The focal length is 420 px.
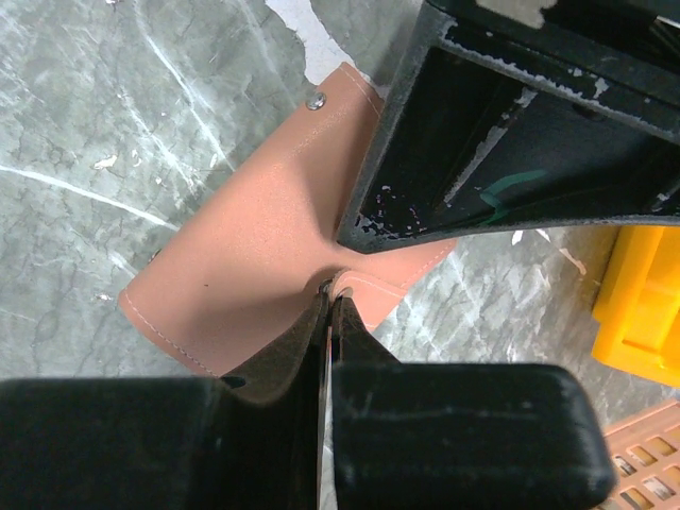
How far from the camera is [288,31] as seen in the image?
0.434 ft

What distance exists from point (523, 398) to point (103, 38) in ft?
0.448

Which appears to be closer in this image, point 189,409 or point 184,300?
point 189,409

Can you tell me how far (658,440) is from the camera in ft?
0.993

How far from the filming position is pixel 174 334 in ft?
0.458

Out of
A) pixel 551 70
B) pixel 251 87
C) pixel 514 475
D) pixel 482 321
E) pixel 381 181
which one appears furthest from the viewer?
pixel 482 321

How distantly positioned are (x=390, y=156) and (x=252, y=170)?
0.172 ft

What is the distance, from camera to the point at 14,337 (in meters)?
0.135

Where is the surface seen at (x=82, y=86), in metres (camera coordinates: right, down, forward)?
(-0.076, -0.047, 0.117)

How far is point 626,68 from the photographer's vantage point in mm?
65

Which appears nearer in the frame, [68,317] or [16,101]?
[16,101]

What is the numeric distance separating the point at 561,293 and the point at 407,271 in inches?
4.84

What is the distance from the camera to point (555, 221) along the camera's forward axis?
102mm

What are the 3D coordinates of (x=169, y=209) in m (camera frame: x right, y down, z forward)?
(-0.059, -0.014, 0.139)

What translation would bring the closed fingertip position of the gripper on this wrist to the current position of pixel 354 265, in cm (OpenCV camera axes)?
(0.5, -1.2, 0.3)

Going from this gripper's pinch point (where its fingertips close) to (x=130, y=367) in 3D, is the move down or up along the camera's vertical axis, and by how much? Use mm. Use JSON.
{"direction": "down", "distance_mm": 26}

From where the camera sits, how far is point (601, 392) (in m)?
0.292

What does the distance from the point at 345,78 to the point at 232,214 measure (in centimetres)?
5.9

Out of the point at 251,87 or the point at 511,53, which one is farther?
the point at 251,87

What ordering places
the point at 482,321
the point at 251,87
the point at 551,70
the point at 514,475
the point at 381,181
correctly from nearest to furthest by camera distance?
the point at 514,475 → the point at 551,70 → the point at 381,181 → the point at 251,87 → the point at 482,321

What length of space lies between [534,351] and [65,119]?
24.8 cm

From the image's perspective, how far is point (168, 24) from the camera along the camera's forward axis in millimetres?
120

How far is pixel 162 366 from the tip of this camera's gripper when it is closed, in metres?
0.073

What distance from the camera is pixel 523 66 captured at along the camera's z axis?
0.069 m

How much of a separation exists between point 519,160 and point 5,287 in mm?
153

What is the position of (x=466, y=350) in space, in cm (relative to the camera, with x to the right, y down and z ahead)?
(6.3, 5.2, 22.1)

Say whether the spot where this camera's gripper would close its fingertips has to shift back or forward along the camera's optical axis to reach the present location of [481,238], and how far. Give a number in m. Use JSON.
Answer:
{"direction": "forward", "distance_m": 0.046}
